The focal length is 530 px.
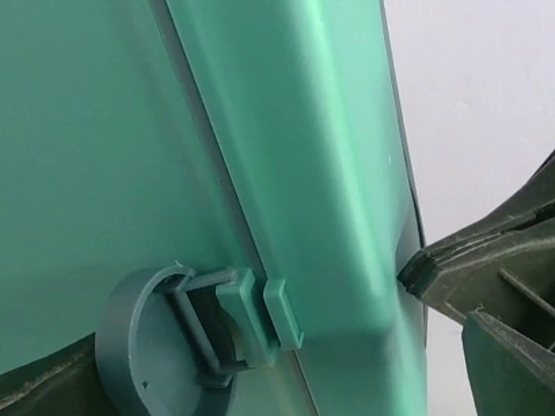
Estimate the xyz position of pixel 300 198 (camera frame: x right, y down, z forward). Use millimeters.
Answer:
(6, -2, 133)

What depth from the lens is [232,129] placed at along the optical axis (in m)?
0.127

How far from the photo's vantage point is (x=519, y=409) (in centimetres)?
10.0

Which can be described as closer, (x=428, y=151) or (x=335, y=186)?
(x=335, y=186)

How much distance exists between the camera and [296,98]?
12.3 centimetres

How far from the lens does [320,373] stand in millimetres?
159

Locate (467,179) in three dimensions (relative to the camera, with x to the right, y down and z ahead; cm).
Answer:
(23.2, -3.5, 63.6)

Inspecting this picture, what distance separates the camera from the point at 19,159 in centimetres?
14.4

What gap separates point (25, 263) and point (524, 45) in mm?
588

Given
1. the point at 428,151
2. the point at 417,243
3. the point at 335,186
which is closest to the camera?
the point at 335,186

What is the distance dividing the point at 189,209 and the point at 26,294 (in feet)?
0.213

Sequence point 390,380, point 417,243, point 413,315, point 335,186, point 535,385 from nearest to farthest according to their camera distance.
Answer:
point 535,385 → point 335,186 → point 390,380 → point 413,315 → point 417,243

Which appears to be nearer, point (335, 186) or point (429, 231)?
point (335, 186)

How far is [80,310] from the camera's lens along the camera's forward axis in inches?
6.40

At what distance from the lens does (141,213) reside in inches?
5.61

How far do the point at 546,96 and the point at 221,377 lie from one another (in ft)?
1.909

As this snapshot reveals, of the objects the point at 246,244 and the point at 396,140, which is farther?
the point at 396,140

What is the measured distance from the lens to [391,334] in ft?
0.505

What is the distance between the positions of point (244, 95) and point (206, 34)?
1.5 cm

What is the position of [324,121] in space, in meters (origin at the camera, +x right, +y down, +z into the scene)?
(0.011, -0.020, 0.126)

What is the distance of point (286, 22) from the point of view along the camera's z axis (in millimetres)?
116

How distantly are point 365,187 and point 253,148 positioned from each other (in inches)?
1.33

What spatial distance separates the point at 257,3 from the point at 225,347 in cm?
8.3
